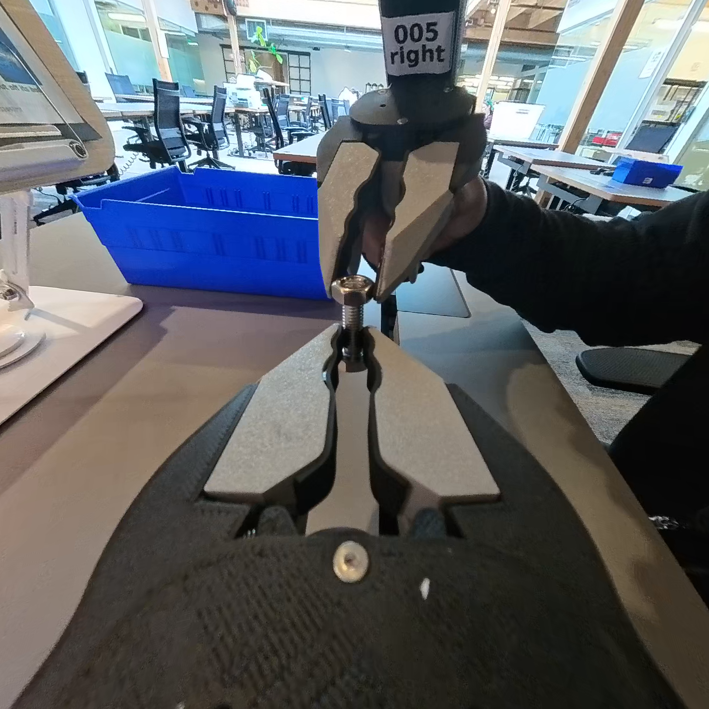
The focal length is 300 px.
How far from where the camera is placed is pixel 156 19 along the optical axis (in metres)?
4.793

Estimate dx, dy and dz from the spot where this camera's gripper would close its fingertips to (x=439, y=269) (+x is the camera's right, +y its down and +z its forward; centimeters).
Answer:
(13.9, -12.4, 33.0)

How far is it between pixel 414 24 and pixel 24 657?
356 millimetres

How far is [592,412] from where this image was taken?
51.38 inches

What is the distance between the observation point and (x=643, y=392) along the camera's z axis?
40.1 centimetres

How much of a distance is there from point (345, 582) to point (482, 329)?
35.0cm

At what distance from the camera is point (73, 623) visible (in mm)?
47

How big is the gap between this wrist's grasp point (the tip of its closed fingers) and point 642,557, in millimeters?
221

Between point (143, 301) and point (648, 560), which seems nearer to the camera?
point (648, 560)

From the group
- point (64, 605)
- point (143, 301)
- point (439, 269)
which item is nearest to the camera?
point (64, 605)

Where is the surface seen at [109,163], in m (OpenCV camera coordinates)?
(-0.233, -0.182, 0.283)

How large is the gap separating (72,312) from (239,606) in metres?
0.399

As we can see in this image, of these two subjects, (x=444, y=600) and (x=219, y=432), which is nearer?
(x=444, y=600)

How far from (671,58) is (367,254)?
5758mm

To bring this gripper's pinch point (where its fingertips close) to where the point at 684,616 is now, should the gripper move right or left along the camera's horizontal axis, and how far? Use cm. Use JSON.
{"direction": "right", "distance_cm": 17.5}

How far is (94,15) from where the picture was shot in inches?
179.15

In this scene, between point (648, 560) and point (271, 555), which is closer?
point (271, 555)

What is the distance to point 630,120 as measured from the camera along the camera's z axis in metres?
3.752

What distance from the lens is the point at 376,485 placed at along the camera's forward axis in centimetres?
7.6

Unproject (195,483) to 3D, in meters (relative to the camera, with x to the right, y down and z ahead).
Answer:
(-0.035, 0.029, 0.066)

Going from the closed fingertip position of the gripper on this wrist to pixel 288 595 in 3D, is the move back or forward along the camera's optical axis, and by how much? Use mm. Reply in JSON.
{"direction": "back", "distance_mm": 107}

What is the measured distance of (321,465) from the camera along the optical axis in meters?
0.070

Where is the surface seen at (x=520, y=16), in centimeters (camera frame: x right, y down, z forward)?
(276.1, -562.3, 494.7)

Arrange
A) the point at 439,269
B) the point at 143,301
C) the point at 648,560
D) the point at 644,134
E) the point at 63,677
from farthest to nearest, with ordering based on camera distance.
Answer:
the point at 644,134 > the point at 439,269 > the point at 143,301 > the point at 648,560 > the point at 63,677

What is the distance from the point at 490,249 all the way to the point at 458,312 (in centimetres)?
13.1

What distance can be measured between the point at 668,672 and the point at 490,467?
18.4 cm

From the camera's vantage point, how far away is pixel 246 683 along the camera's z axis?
38 millimetres
